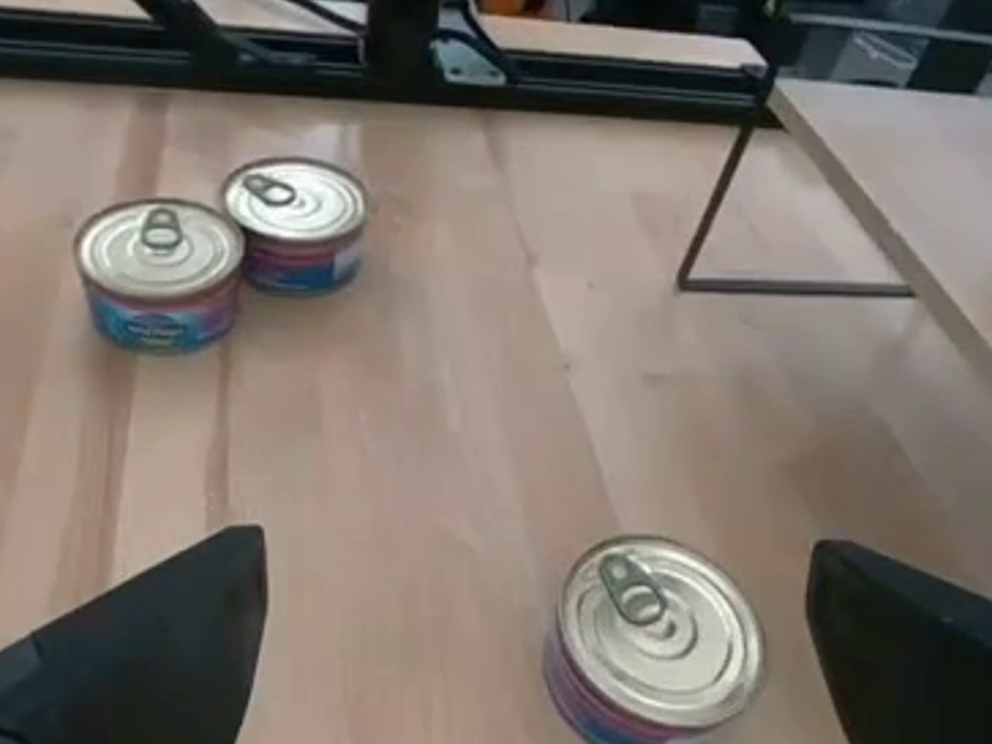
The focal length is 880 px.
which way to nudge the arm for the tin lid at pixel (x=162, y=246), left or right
Left

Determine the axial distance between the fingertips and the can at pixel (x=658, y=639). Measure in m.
About 0.198 m

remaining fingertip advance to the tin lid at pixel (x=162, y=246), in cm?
About 37.0 cm

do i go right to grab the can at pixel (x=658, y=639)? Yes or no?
Yes

